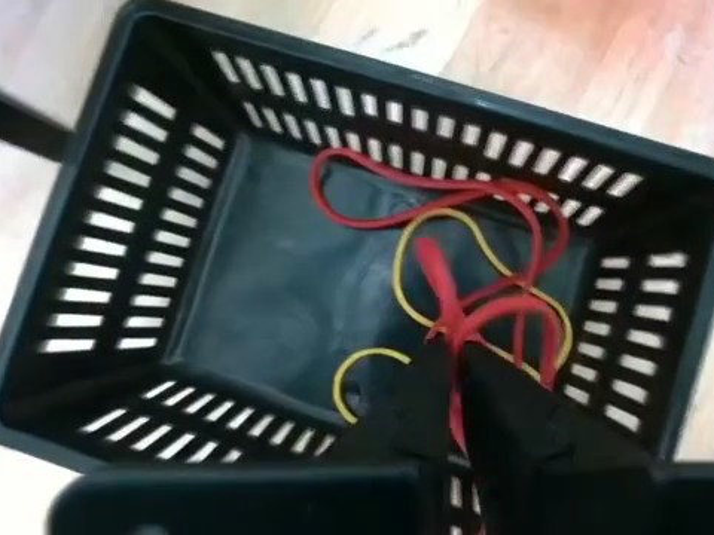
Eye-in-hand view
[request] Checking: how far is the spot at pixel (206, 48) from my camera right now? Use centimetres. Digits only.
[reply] 13.0
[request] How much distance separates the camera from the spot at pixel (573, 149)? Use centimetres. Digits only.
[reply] 11.4
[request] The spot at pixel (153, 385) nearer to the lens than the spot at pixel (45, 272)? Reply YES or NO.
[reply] NO
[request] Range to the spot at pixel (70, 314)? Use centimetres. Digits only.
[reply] 13.6
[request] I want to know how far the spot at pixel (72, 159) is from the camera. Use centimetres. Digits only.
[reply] 12.5
